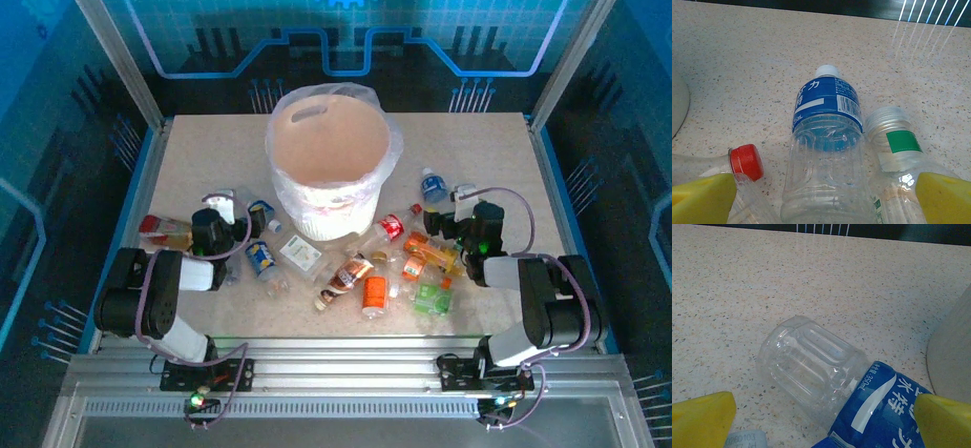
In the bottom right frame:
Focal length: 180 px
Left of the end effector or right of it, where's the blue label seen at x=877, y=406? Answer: Right.
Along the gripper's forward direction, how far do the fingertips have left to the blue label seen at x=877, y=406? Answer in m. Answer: 0.006 meters.
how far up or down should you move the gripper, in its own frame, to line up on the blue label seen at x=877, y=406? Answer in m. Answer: Down 0.009 meters.
